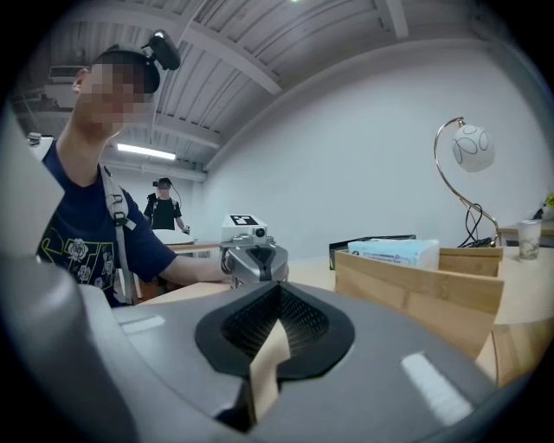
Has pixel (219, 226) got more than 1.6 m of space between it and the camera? Yes.
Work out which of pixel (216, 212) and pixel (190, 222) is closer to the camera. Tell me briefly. Of pixel (216, 212) and pixel (190, 222), the lower depth value goes to pixel (216, 212).
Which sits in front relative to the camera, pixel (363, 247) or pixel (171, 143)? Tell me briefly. Comparing how far pixel (363, 247) and pixel (171, 143) are from the camera, the nearer is pixel (363, 247).
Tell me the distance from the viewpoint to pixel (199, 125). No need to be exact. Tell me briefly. Looking through the camera, pixel (199, 125) is about 2.1 m away.
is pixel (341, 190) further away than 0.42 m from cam Yes.
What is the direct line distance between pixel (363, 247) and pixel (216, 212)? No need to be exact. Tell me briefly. Pixel (216, 212) lies at a distance from pixel (363, 247) of about 2.9 m.
